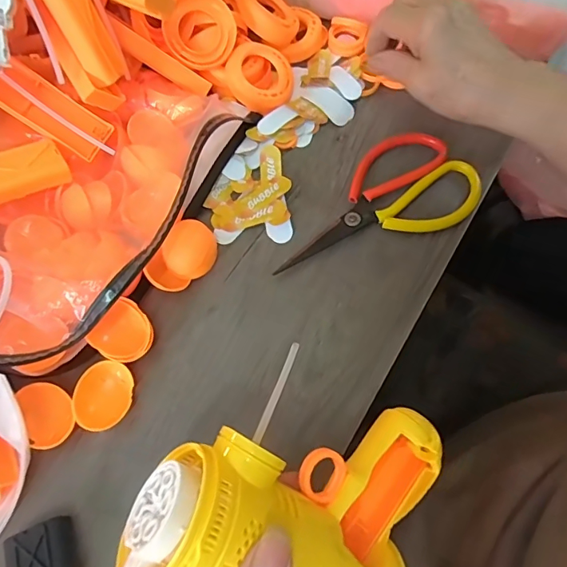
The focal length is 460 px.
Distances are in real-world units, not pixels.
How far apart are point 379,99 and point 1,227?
32.0 cm

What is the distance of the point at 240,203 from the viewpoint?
359 millimetres

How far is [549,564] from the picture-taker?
0.209 meters

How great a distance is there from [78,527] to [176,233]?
19.2 centimetres

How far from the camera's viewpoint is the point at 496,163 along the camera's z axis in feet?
1.176

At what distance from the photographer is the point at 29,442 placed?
0.282m

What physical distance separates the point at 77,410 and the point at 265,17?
33.6 centimetres

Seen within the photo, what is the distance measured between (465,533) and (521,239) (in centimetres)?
44.1

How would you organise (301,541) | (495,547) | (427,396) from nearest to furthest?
(301,541), (495,547), (427,396)

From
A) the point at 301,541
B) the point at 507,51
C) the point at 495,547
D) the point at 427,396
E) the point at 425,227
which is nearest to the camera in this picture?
the point at 301,541

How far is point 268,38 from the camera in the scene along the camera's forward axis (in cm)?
39.0

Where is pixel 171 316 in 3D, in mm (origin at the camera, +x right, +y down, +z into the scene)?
(-79, 23, 326)

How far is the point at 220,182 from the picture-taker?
364mm

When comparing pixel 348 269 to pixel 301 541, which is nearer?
pixel 301 541

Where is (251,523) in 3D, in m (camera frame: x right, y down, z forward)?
(-0.012, 0.092, 0.178)

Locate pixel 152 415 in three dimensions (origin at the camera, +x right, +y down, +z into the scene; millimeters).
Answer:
(-84, 85, 298)

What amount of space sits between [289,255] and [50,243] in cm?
16.6

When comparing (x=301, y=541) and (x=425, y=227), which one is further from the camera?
(x=425, y=227)

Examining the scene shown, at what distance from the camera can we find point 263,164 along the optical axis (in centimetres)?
37.0

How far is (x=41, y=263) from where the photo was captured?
1.003 ft

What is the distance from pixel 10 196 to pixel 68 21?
4.75 inches

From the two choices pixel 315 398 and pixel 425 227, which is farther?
pixel 425 227

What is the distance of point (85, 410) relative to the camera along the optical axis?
0.941 ft
